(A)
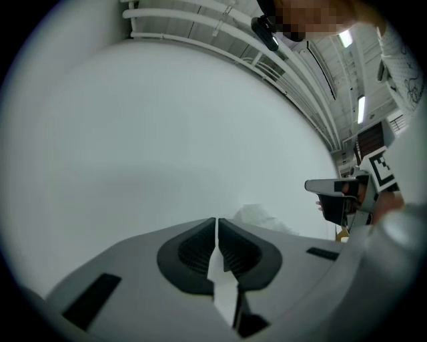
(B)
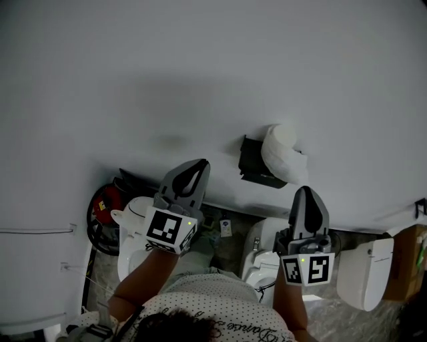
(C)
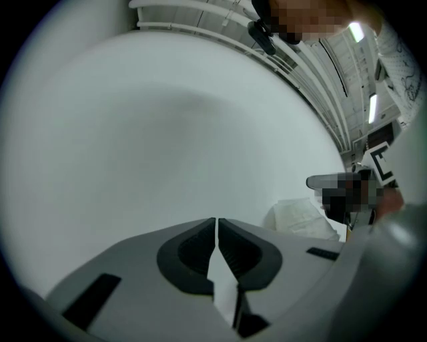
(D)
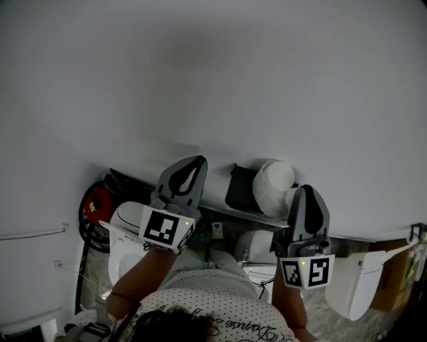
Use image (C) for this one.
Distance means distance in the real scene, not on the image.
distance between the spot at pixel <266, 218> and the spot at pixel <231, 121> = 212 mm
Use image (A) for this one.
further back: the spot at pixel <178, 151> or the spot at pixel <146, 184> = the spot at pixel <178, 151>
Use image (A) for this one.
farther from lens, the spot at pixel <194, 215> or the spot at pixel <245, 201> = the spot at pixel <245, 201>
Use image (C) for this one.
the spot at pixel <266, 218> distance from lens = 170 mm
